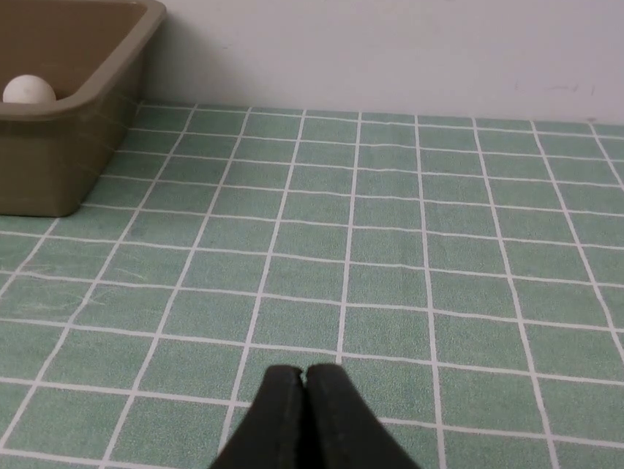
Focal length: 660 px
From the viewpoint of this photo, the spot at <98, 136> is 442 mm away.
From the viewpoint of this photo, the spot at <27, 209> is 428 mm away.
From the viewpoint of this photo, the spot at <118, 377> is 322 mm away.
From the viewpoint of this photo, the spot at <97, 232> is 423 mm away.
From the viewpoint of this photo, the spot at <260, 376> is 327 mm away.
From the viewpoint of this photo, the spot at <93, 14> is 526 mm away.
